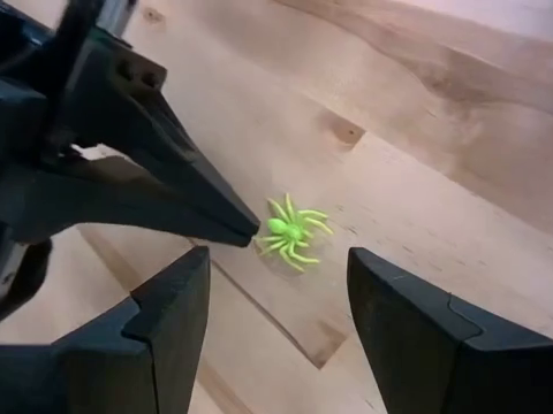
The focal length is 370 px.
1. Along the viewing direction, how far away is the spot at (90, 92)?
around 11.0 cm
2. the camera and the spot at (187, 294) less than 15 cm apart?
yes
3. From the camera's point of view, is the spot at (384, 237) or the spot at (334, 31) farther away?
the spot at (334, 31)
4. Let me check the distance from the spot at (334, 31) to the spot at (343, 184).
around 7.2 cm
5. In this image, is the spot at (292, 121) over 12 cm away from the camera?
yes
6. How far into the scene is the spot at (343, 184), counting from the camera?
around 15.6 cm
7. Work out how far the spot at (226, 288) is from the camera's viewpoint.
around 16.7 cm
